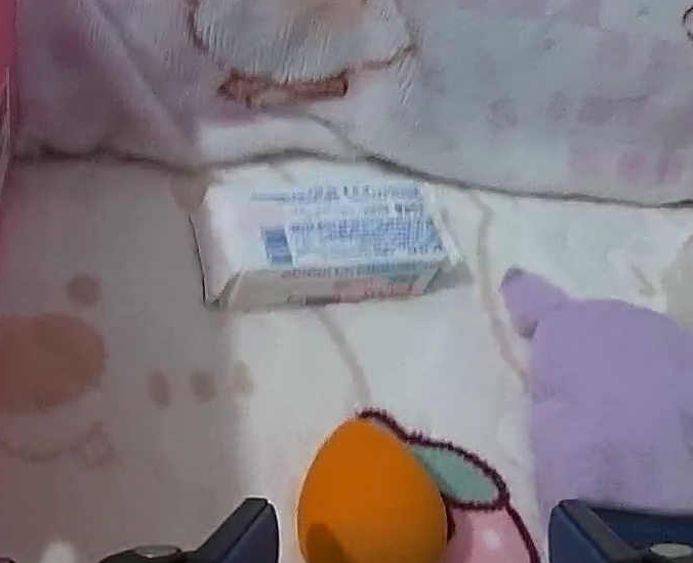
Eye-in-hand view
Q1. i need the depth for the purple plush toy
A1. 23.4 cm

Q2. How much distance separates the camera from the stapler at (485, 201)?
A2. no stapler in view

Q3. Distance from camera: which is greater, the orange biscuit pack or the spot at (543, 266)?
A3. not in view

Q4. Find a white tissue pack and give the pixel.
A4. (322, 243)

